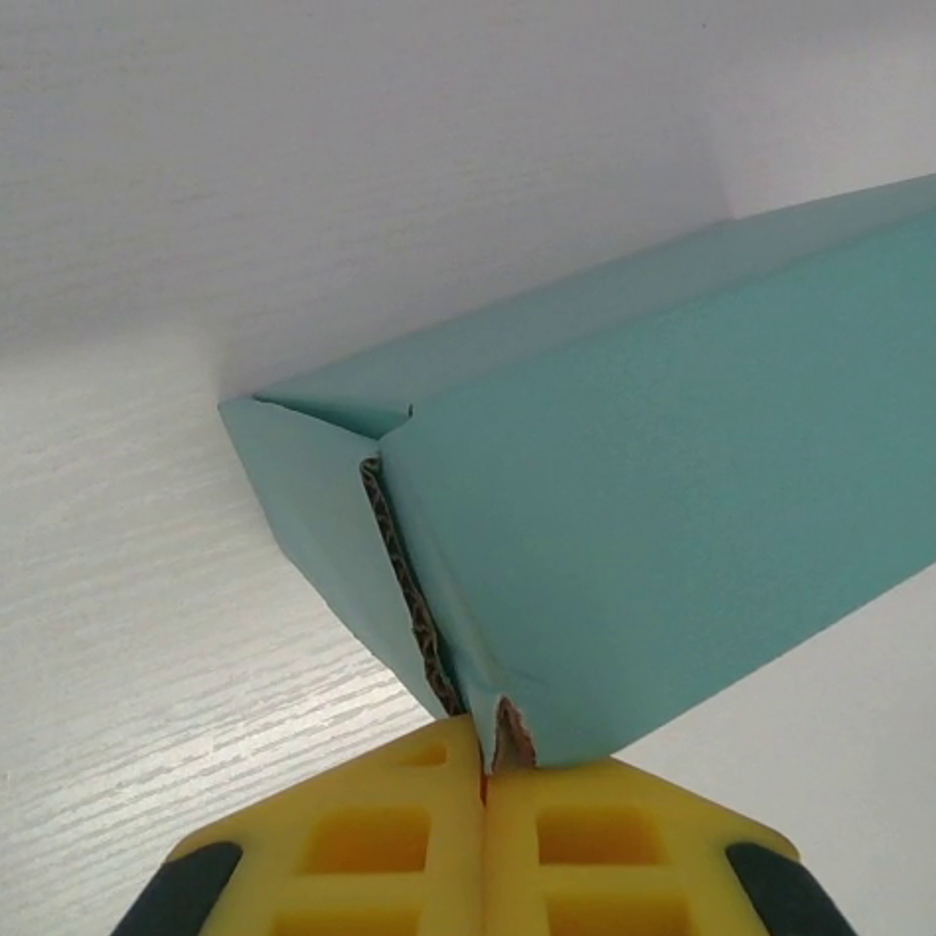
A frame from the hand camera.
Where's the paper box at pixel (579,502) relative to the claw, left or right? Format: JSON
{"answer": "right"}
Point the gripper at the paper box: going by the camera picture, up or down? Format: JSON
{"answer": "up"}
